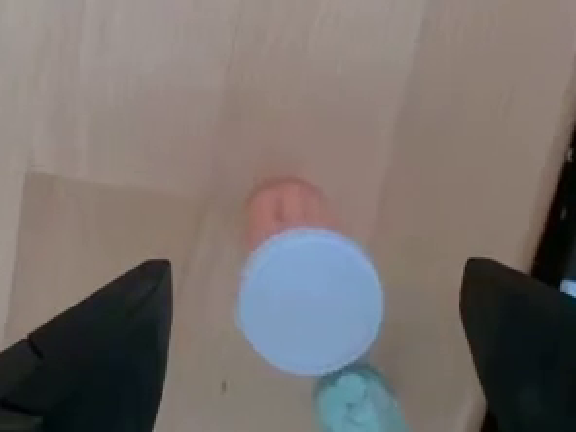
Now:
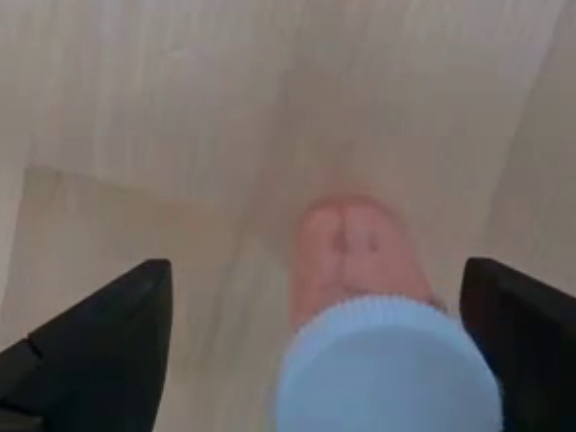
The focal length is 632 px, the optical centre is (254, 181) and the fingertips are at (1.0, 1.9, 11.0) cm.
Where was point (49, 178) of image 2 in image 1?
[45, 182]
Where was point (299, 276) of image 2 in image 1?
[250, 239]
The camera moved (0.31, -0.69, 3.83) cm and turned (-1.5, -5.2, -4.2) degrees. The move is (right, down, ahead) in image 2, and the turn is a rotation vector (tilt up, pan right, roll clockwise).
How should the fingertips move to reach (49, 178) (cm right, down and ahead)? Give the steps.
Same point in image 1: (45, 182)
Lens distortion: small
With the camera's turn undone = (45, 182) rotated by (1.5, 5.2, 4.2) degrees = (108, 153)
Shift in x = 108 - 49 = 59 px
Pixels from centre = 108 - 254 = -146 px
Depth = (focal length × move right - pixels from centre × move ahead) / shift = (632 × 0.31 - (-146) × 3.83) / 59 = (195.92 - (-559.18)) / 59 = 755.1 / 59 = 12.8 cm
Right of the camera = (x - centre x) × depth / focal length = (49 - 254) × 12.8 / 632 = -4.2 cm
Down from the camera = (y - centre y) × depth / focal length = (178 - 181) × 12.8 / 632 = -0.1 cm
From the fingertips = (right, down, depth) - fingertips = (-4.2, -0.1, 12.8) - (1.0, 1.9, 11.0) = (-5.2, -2.0, 1.8) cm
Between the fingers? no
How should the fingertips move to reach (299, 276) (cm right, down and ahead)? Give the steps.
Same point in image 1: (250, 239)
Lens distortion: small
With the camera's turn undone = (250, 239) rotated by (1.5, 5.2, 4.2) degrees = (304, 224)
Shift in y = 224 - 276 = -52 px
Pixels from centre = 224 - 181 = 43 px
Depth = (focal length × move down - pixels from centre × move ahead) / shift = (632 × (-0.69) - 43 × 3.83) / (-52) = (-436.08 - 164.69) / (-52) = -600.77 / (-52) = 11.6 cm
Right of the camera = (x - centre x) × depth / focal length = (299 - 254) × 11.6 / 632 = 0.8 cm
Down from the camera = (y - centre y) × depth / focal length = (276 - 181) × 11.6 / 632 = 1.7 cm
From the fingertips = (right, down, depth) - fingertips = (0.8, 1.7, 11.6) - (1.0, 1.9, 11.0) = (-0.2, -0.2, 0.6) cm
Between the fingers? maybe
